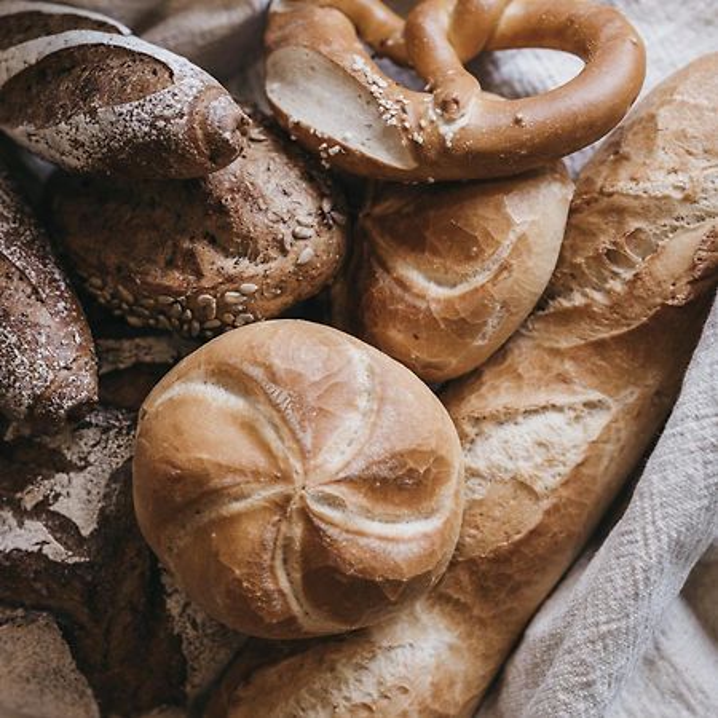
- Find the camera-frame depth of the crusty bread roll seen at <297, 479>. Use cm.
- 46 cm
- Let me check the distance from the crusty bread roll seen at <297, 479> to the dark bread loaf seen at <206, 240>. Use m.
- 0.09 m
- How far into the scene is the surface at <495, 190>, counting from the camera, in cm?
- 52 cm
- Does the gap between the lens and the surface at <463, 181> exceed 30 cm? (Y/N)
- Y
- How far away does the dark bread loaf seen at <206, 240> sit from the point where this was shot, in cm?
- 51 cm
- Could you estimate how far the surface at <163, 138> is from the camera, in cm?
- 48 cm
